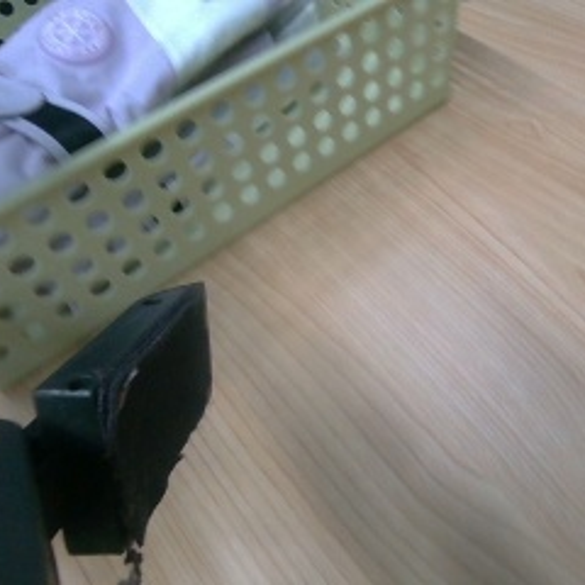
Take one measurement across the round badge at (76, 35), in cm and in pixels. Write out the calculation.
Physical size ≈ 3.0 cm
Edge pixels: (40, 35), (110, 35)
Apparent size = 110 - 40 = 70 px
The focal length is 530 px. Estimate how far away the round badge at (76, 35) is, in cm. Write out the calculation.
Depth = focal length · physical size / apparent size = 530 · 3.0 / 70 = 22.7 cm
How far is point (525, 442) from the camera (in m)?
0.191
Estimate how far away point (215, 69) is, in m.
0.256
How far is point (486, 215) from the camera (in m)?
0.250
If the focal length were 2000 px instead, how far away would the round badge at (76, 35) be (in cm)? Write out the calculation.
Depth = focal length · physical size / apparent size = 2000 · 3.0 / 70 = 85.7 cm
